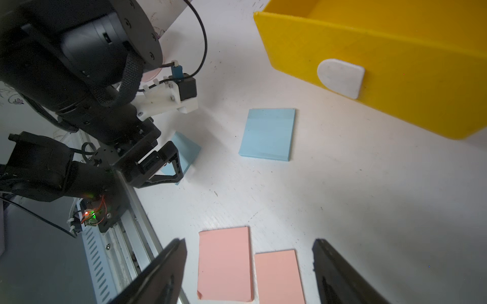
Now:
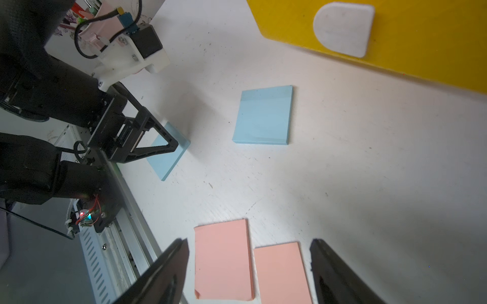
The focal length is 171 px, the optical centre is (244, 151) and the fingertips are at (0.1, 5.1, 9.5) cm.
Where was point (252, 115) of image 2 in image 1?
[258, 132]
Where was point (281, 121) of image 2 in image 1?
[284, 140]
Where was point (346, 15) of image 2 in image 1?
[344, 69]
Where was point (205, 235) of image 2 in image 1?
[209, 239]
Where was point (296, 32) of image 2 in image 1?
[302, 70]
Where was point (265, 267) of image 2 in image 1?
[264, 271]
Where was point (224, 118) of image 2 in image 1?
[231, 132]
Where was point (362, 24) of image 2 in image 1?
[355, 77]
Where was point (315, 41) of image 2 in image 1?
[317, 80]
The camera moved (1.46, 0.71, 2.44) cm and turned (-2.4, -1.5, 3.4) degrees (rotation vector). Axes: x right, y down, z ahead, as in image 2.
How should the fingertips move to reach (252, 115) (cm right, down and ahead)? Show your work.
In image 1: (258, 132)
Lens distortion: small
Without the rotation = (258, 132) rotated by (2.4, 1.5, -3.4) degrees = (261, 124)
Parallax in x = 261 − 252 = 9 px, too small to triangulate
Depth ≈ 24.5 cm
Right of the camera ≈ 1.2 cm
Down from the camera ≈ -4.8 cm
Offset = (right, down, depth) − fingertips = (1.2, -4.8, 24.5) − (0.1, 5.1, 9.5) = (1.1, -9.9, 15.0) cm
Would the fingertips close on that exact spot? no
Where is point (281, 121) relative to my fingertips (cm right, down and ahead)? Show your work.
In image 1: (284, 140)
Lens distortion: small
Without the rotation = (284, 140) rotated by (2.4, 1.5, -3.4) degrees = (288, 130)
Parallax in y = 130 − 121 = 9 px, too small to triangulate
Depth ≈ 22.2 cm
Right of the camera ≈ 4.9 cm
Down from the camera ≈ -3.6 cm
Offset = (right, down, depth) − fingertips = (4.9, -3.6, 22.2) − (0.1, 5.1, 9.5) = (4.8, -8.7, 12.7) cm
Would the fingertips close on that exact spot? no
